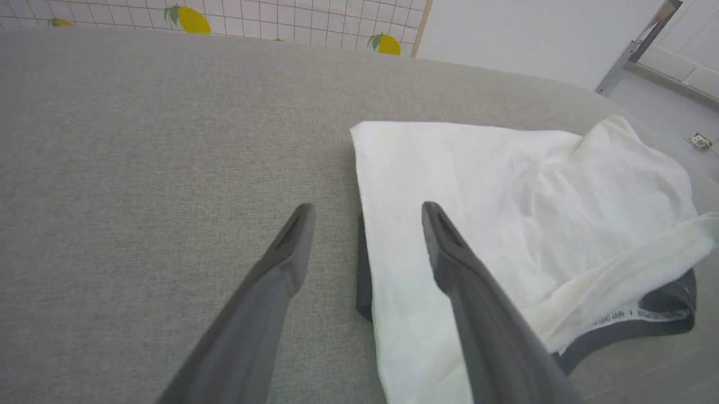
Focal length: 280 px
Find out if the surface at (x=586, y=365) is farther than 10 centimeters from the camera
Yes
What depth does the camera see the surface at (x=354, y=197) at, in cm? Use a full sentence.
In this image, the depth of the surface at (x=354, y=197) is roughly 22 centimeters.
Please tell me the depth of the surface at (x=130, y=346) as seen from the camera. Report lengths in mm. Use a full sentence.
The range from the camera to the surface at (x=130, y=346) is 135 millimeters.
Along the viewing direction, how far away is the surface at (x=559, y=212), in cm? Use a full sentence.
Relative to the camera, the surface at (x=559, y=212) sits at a depth of 23 centimeters.
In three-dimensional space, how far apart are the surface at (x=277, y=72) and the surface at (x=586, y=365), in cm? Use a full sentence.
In the real scene, the surface at (x=277, y=72) and the surface at (x=586, y=365) are separated by 39 centimeters, point to point.
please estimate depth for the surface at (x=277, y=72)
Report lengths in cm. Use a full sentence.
Looking through the camera, the surface at (x=277, y=72) is about 33 centimeters away.
